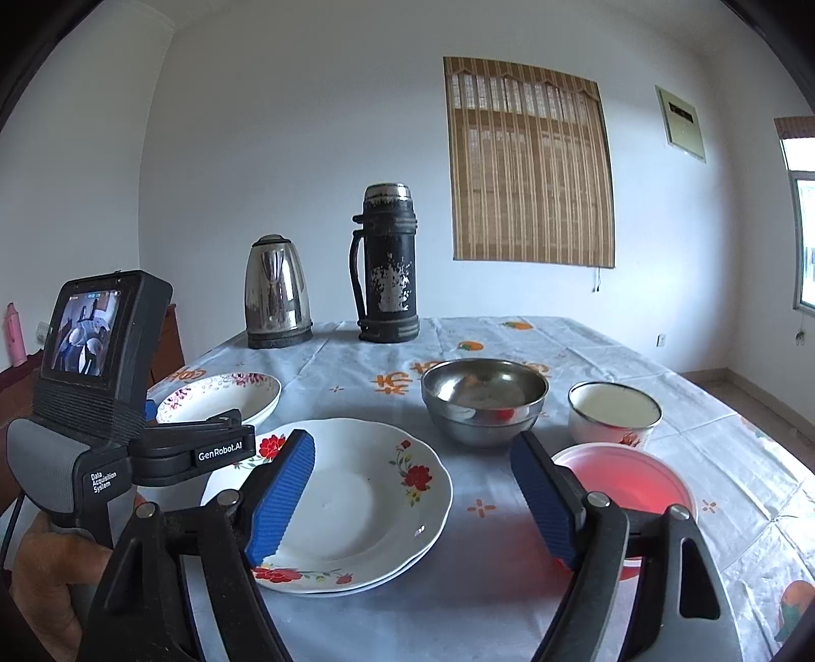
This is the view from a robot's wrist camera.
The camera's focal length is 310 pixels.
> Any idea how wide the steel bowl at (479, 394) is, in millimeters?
108 mm.
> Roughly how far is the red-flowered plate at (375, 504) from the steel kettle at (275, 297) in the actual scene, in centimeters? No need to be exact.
55 cm.
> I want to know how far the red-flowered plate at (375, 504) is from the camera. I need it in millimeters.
220 mm.
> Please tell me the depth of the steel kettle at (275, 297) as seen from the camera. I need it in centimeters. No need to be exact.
64 cm.
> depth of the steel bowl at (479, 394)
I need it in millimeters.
332 mm.
